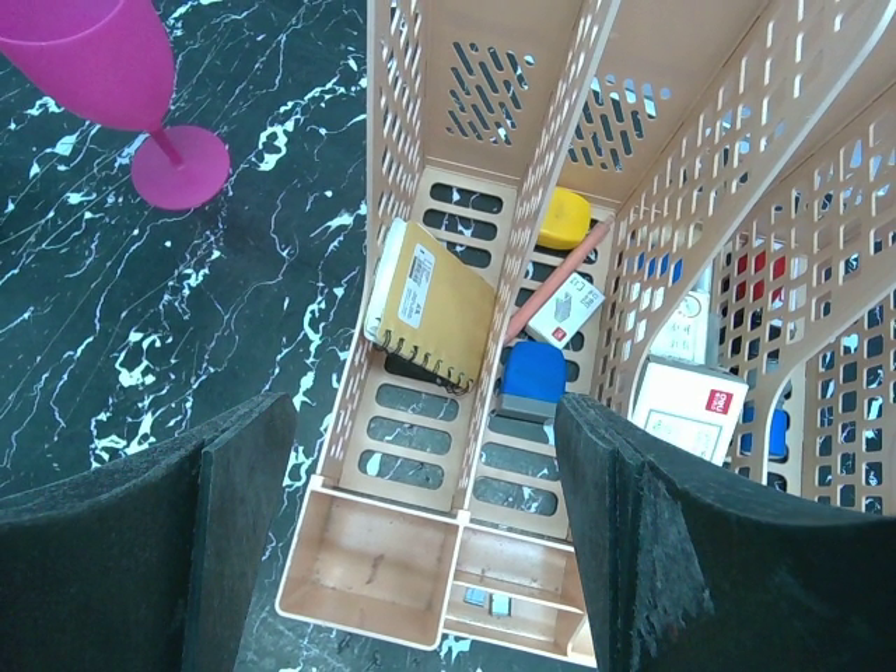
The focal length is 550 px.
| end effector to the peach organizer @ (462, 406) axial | 0.129 m |
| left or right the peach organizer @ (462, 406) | right |
